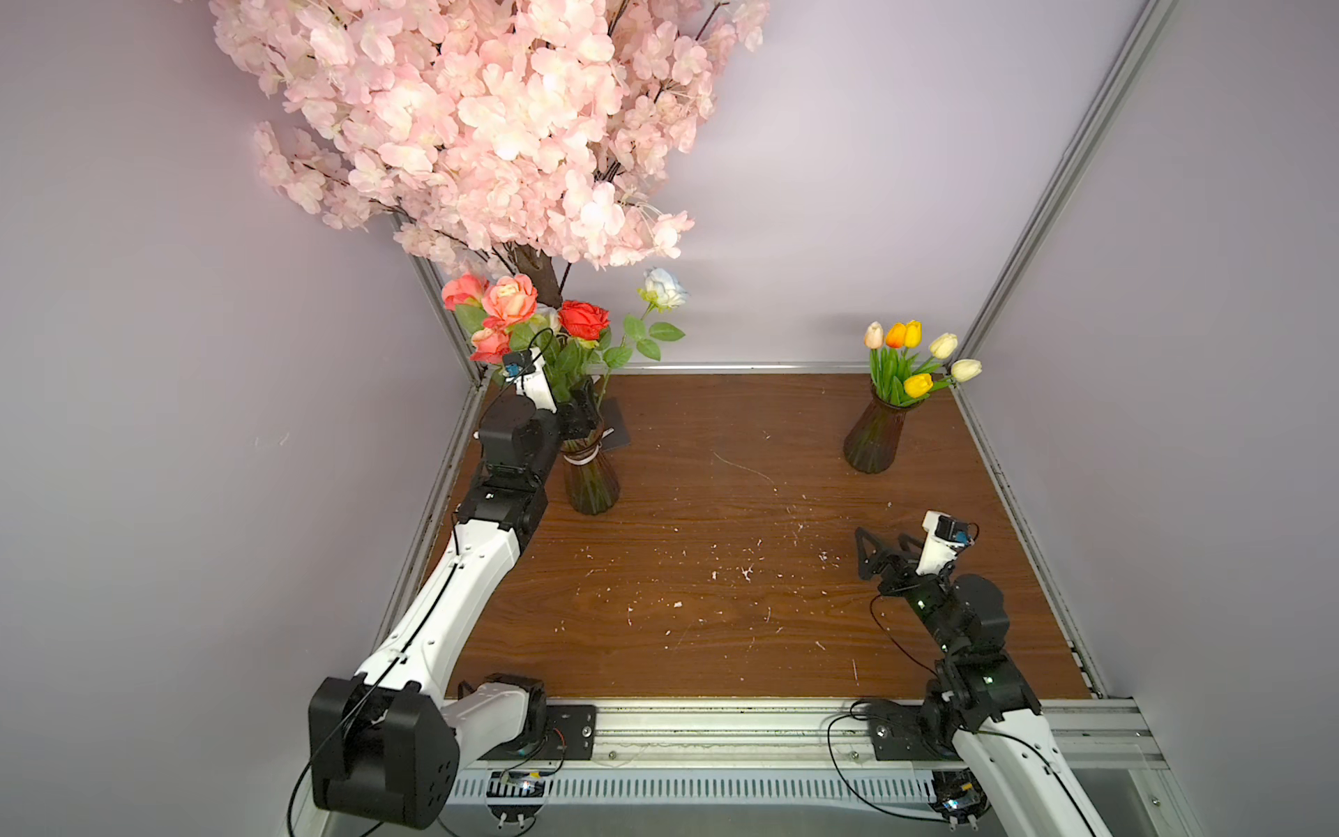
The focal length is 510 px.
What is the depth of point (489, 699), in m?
0.589
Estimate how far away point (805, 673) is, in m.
0.806
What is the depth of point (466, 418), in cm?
120.5
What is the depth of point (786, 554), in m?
0.933
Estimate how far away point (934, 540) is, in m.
0.714
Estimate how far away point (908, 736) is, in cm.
73.8
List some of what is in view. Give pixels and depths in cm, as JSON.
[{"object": "white tulip", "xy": [964, 368], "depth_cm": 83.1}]
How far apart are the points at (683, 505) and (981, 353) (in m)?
0.787
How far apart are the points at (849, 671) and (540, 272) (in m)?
0.798
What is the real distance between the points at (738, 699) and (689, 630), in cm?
12.6
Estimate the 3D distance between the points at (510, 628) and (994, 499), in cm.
94.9
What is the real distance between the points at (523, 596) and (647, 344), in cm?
49.1
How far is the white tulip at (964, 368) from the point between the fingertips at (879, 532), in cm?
30.3
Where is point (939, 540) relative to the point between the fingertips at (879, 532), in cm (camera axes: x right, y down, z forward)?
4.2, -1.5, -10.9
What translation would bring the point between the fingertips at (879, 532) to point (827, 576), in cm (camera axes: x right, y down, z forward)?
-6.0, 9.9, 8.7
